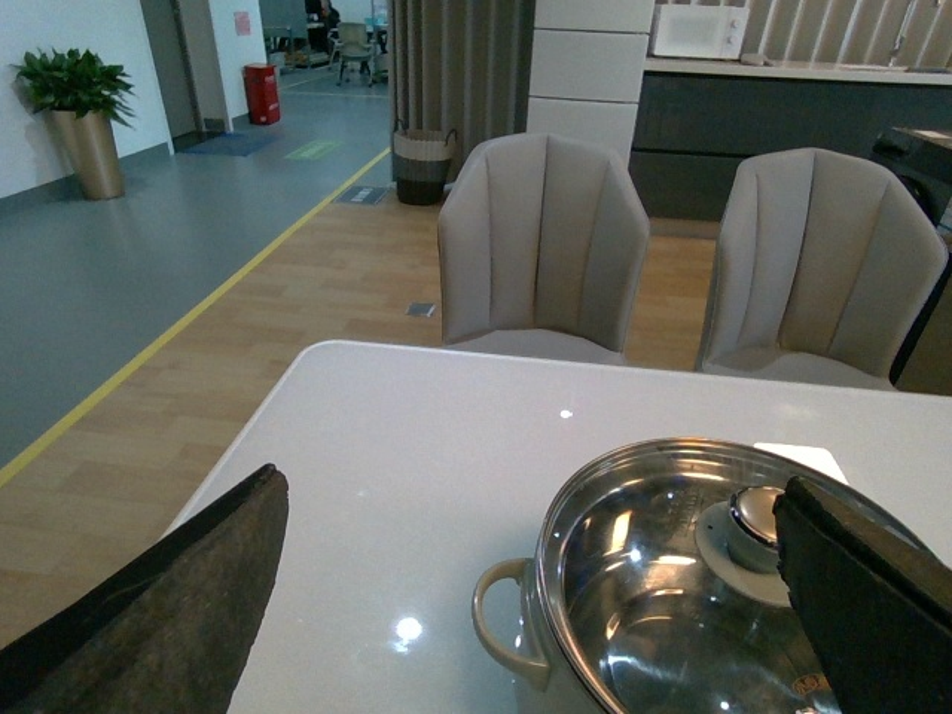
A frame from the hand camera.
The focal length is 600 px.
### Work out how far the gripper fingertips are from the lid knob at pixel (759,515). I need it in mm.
roughly 262 mm

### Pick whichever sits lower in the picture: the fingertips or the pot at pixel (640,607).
the pot at pixel (640,607)

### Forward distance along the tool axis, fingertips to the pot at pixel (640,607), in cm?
roughly 20.8 cm

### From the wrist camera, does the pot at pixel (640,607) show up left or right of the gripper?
right

